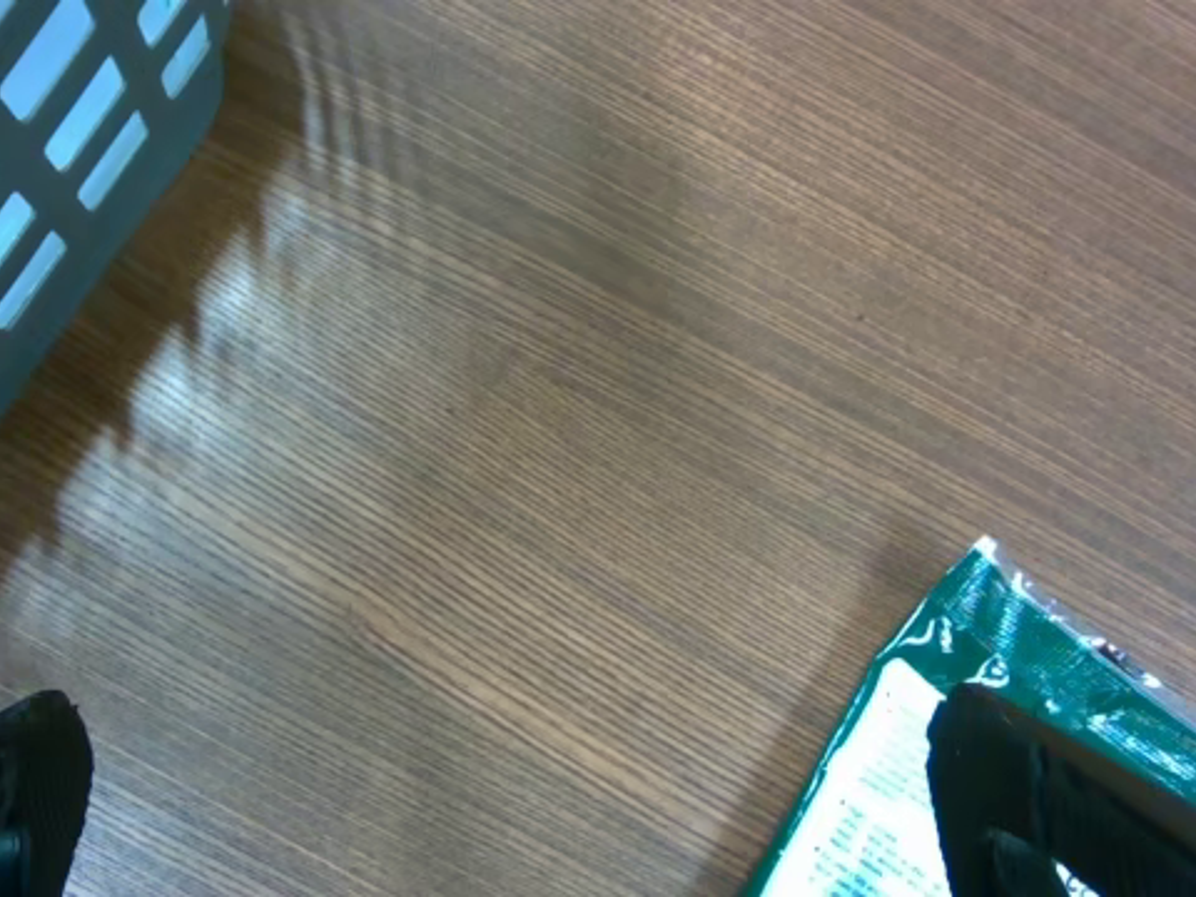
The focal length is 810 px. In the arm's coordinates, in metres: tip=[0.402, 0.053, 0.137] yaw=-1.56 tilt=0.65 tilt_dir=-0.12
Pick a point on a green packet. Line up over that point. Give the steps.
Green packet: at (987, 634)
Spot straight below the gripper: (457, 655)
Error right in the picture ≈ 0.164 m
Error up in the picture ≈ 0.007 m
Picture right, in the arm's axes = (cos(yaw), sin(yaw)) = (cos(-1.56), sin(-1.56)) = (0.011, -1.000)
Picture up, in the arm's axes = (-sin(yaw), cos(yaw)) = (1.000, 0.011)
Move = error right · picture right + error up · picture up = 0.164 · (0.011, -1.000) + 0.007 · (1.000, 0.011) = (0.009, -0.164) m
New position = tip + move = (0.402, 0.053) + (0.009, -0.164) = (0.411, -0.111) m
Distance to move = √(0.009² + (-0.164)²) = 0.164 m
Already lined up (within 0.02 m)? 0.164 ≥ 0.02, so no
